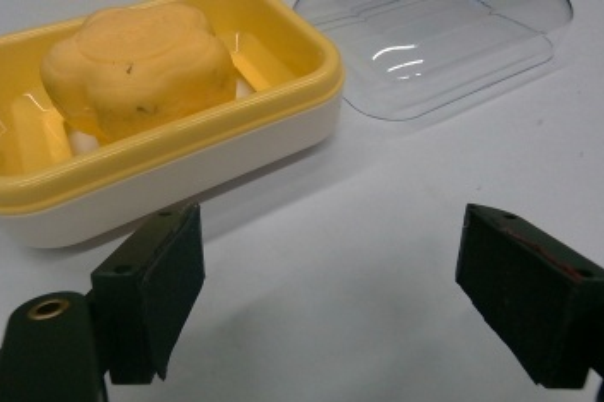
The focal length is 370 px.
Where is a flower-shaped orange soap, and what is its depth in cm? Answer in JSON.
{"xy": [137, 64], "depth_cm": 11.6}
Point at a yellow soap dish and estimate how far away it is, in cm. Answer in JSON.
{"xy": [144, 149], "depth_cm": 11.0}
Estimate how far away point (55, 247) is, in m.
0.120
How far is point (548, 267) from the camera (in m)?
0.067
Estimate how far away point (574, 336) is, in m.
0.065
